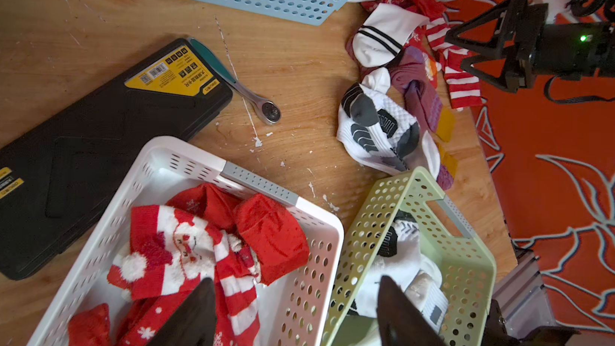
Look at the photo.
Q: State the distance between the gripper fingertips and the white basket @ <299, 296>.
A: 21.1 cm.
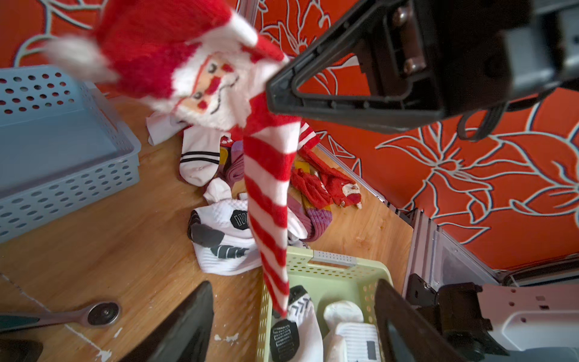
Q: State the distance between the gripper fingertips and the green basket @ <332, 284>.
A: 32.0 cm.
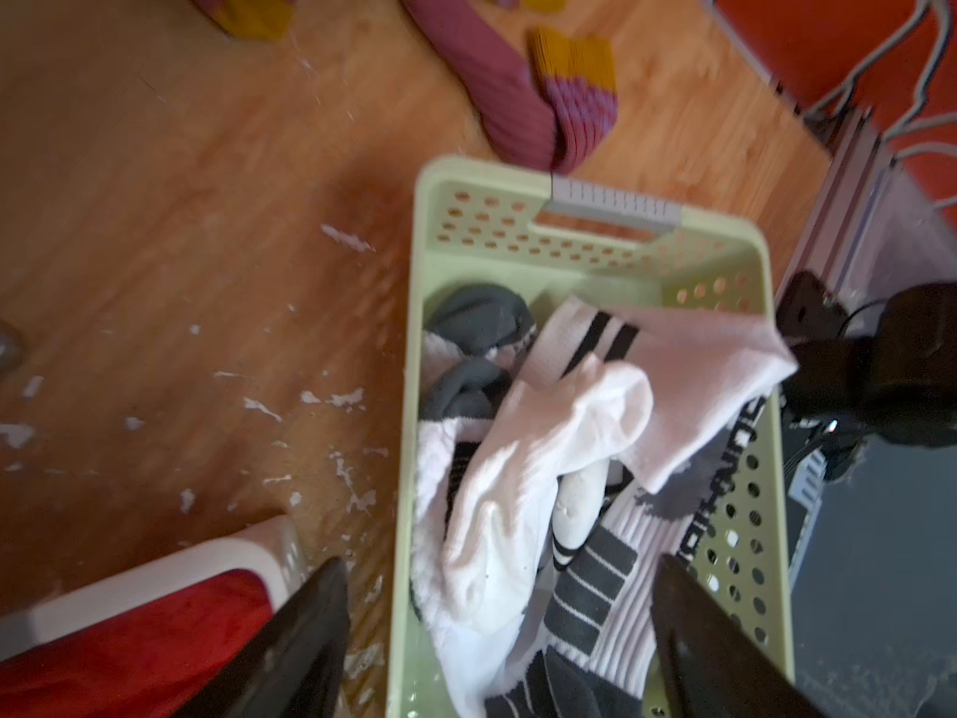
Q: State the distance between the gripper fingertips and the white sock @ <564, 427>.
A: 9.4 cm.
